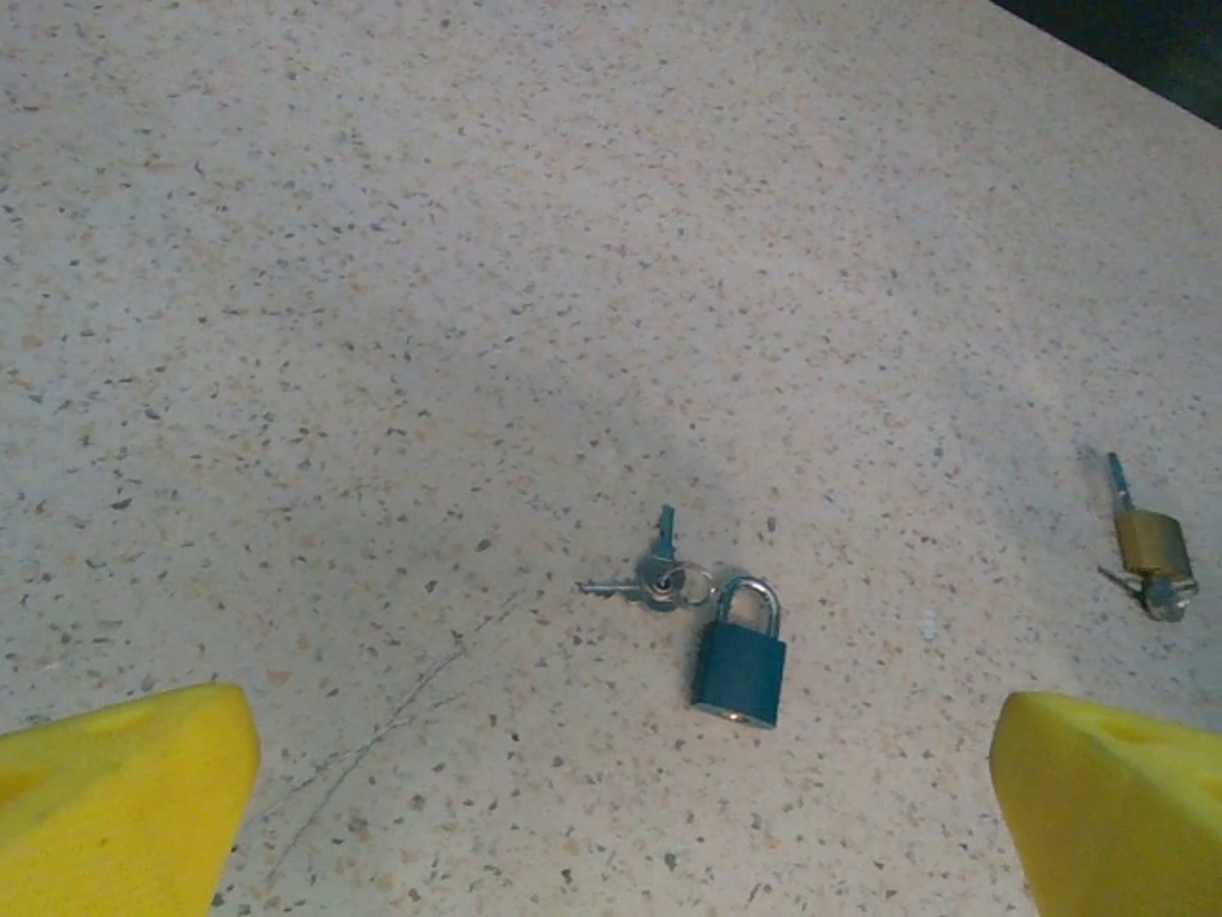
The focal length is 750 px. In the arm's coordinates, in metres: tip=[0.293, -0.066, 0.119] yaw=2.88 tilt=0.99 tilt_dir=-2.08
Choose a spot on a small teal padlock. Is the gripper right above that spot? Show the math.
Small teal padlock: at (739, 667)
Spot straight below the gripper: (470, 780)
Error right in the image ≈ 0.071 m
Error up in the image ≈ 0.032 m
Image right, in the arm's axes = (cos(yaw), sin(yaw)) = (cos(2.88), sin(2.88)) = (-0.966, 0.259)
Image up, in the arm's axes = (-sin(yaw), cos(yaw)) = (-0.259, -0.966)
Move = error right × image right + error up × image up = 0.071 × (-0.966, 0.259) + 0.032 × (-0.259, -0.966) = (-0.077, -0.013) m
Goal = tip + move = (0.293, -0.066) + (-0.077, -0.013) = (0.216, -0.079) m
Distance to move = √((-0.077)² + (-0.013)²) = 0.078 m
Lined up (within 0.02 m)? 0.078 ≥ 0.02, so no
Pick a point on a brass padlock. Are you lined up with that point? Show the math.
Brass padlock: at (1165, 587)
Spot straight below the gripper: (470, 780)
Error right in the image ≈ 0.256 m
Error up in the image ≈ 0.075 m
Image right, in the arm's axes = (cos(yaw), sin(yaw)) = (cos(2.88), sin(2.88)) = (-0.966, 0.259)
Image up, in the arm's axes = (-sin(yaw), cos(yaw)) = (-0.259, -0.966)
Move = error right × image right + error up × image up = 0.256 × (-0.966, 0.259) + 0.075 × (-0.259, -0.966) = (-0.267, -0.006) m
Goal = tip + move = (0.293, -0.066) + (-0.267, -0.006) = (0.026, -0.072) m
Distance to move = √((-0.267)² + (-0.006)²) = 0.267 m
Lined up (within 0.02 m)? 0.267 ≥ 0.02, so no
